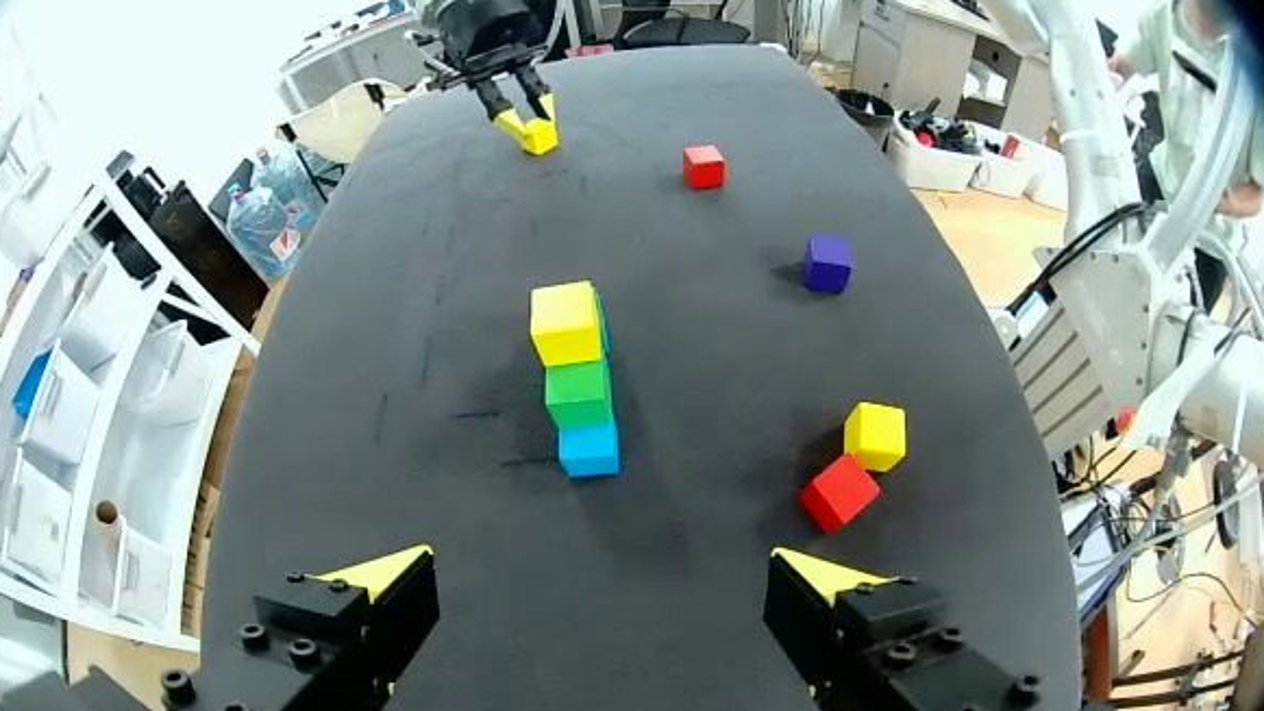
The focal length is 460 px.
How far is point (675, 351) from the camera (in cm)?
30.6
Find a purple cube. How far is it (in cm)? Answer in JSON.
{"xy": [827, 253], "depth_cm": 29.3}
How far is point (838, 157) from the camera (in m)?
0.399
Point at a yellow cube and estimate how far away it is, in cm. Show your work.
Pixel: (566, 333)
Opposite edges: (560, 286), (570, 362)
Span in the image = √((570 - 560)² + (362 - 286)²) = 77 px
Real span ≈ 3.9 cm
Depth = focal length · real span / span in the image = 460 · 3.9 / 77 = 23.3 cm
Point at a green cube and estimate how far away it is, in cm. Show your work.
Pixel: (575, 388)
Opposite edges: (573, 363), (582, 428)
Span in the image = √((582 - 573)² + (428 - 363)²) = 66 px
Real span ≈ 3.5 cm
Depth = focal length · real span / span in the image = 460 · 3.5 / 66 = 24.4 cm
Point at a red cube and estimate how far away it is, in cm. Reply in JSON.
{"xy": [843, 492], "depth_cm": 21.4}
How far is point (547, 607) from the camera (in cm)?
23.5
